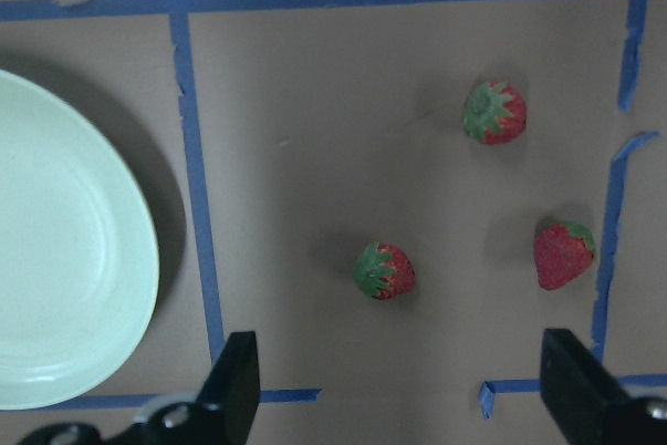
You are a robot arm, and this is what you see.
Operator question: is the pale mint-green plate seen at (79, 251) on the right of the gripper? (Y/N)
N
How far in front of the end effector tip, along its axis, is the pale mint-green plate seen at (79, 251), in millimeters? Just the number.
133
